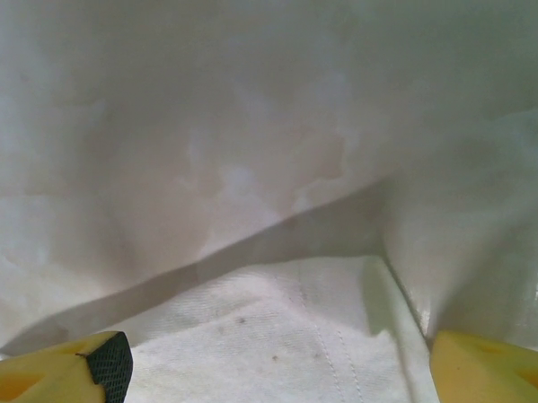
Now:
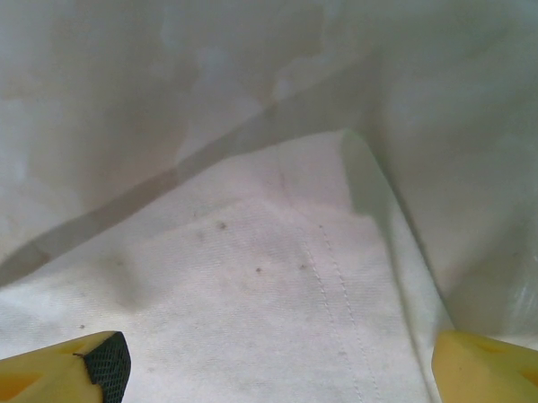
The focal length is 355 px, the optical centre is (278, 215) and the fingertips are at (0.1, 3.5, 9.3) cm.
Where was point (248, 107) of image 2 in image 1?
[269, 216]
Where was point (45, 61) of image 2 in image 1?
[71, 166]
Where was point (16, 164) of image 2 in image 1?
[38, 251]
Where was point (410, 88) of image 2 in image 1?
[421, 210]
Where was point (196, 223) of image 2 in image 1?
[217, 320]
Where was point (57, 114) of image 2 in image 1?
[81, 211]
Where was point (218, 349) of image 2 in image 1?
out of view
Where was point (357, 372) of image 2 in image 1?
out of view
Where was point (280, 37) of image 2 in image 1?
[302, 160]
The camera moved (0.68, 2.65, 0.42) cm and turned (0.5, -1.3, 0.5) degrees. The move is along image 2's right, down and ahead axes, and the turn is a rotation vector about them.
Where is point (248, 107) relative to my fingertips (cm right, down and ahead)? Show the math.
Match in image 1: (269, 216)
Lens distortion: small
Without the rotation = (269, 216) rotated by (-0.5, 1.3, -0.5) degrees = (277, 219)
Disparity in y = 219 - 107 = 112 px
Pixels from centre = 219 - 215 = 4 px
Depth = (focal length · move down - pixels from centre · move ahead) / disparity = (355 · 2.65 - 4 · 0.42) / 112 = (940.75 - 1.68) / 112 = 939.07 / 112 = 8.4 cm
Right of the camera = (x - centre x) · depth / focal length = (248 - 278) · 8.4 / 355 = -0.7 cm
Down from the camera = (y - centre y) · depth / focal length = (107 - 215) · 8.4 / 355 = -2.6 cm
From the fingertips = (right, down, depth) - fingertips = (-0.7, -2.6, 8.4) - (0.1, 3.5, 9.3) = (-0.8, -6.1, -0.9) cm
Between the fingers? no
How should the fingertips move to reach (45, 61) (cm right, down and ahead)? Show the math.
Match in image 1: (71, 166)
Lens distortion: small
Without the rotation = (71, 166) rotated by (-0.5, 1.3, -0.5) degrees = (81, 172)
Disparity in y = 172 - 61 = 111 px
Pixels from centre = 172 - 215 = -43 px
Depth = (focal length · move down - pixels from centre · move ahead) / disparity = (355 · 2.65 - (-43) · 0.42) / 111 = (940.75 - (-18.06)) / 111 = 958.81 / 111 = 8.6 cm
Right of the camera = (x - centre x) · depth / focal length = (45 - 278) · 8.6 / 355 = -5.6 cm
Down from the camera = (y - centre y) · depth / focal length = (61 - 215) · 8.6 / 355 = -3.7 cm
From the fingertips = (right, down, depth) - fingertips = (-5.6, -3.7, 8.6) - (0.1, 3.5, 9.3) = (-5.7, -7.2, -0.7) cm
Between the fingers? no
